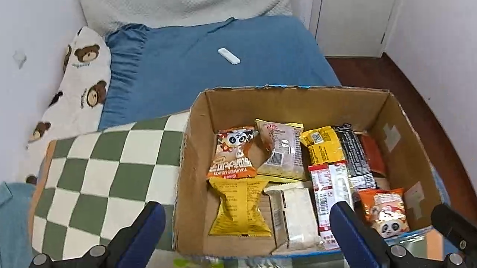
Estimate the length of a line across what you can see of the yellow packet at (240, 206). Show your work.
True size ≈ 8.0 cm
Edge pixels: (240, 178), (240, 235)
Apparent size = 235 − 178 = 57 px
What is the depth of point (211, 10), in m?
1.33
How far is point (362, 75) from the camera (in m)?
1.78
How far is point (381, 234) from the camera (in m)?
0.26
